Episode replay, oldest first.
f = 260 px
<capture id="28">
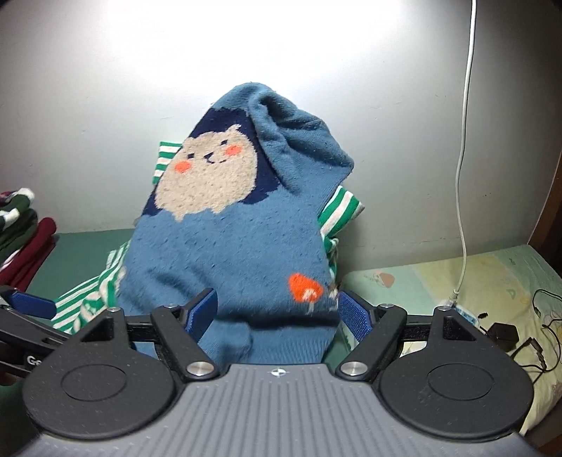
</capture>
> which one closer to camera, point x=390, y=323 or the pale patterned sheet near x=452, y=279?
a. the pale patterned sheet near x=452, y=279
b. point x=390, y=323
b.
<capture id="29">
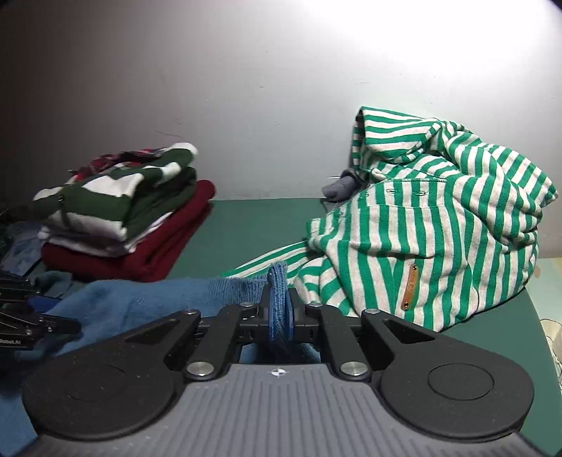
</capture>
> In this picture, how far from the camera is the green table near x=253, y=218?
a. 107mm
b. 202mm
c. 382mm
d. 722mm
c.
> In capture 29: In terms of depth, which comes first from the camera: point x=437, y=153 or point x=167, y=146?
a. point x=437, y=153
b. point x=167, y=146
a.
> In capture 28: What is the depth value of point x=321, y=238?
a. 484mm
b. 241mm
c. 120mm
b.
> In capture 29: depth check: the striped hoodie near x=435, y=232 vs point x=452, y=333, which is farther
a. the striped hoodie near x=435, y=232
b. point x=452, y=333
a.
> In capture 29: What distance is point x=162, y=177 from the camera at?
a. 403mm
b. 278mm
b.
